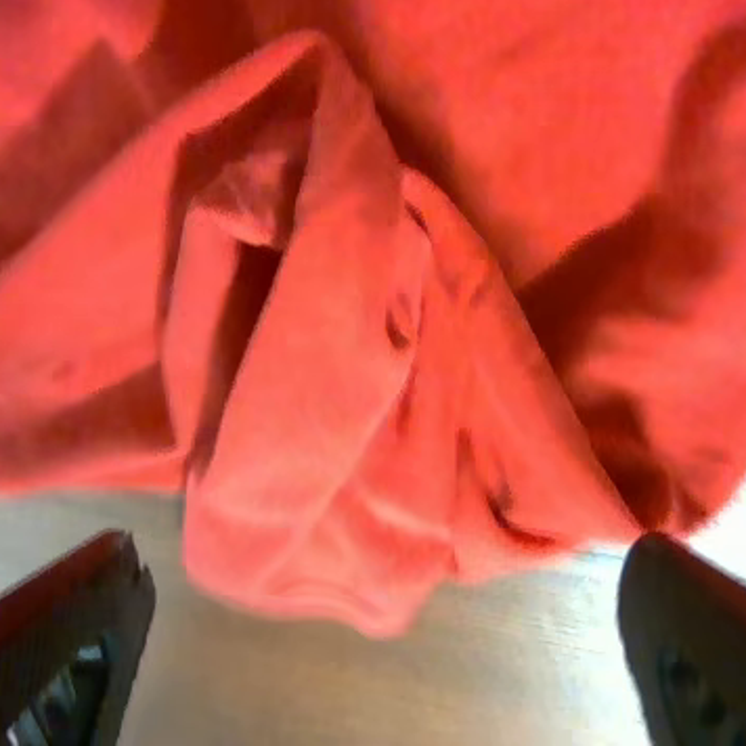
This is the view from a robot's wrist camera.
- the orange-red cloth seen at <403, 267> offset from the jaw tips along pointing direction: 7.9 centimeters.
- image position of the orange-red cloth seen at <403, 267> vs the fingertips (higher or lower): Higher.
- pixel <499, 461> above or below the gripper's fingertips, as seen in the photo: Above.
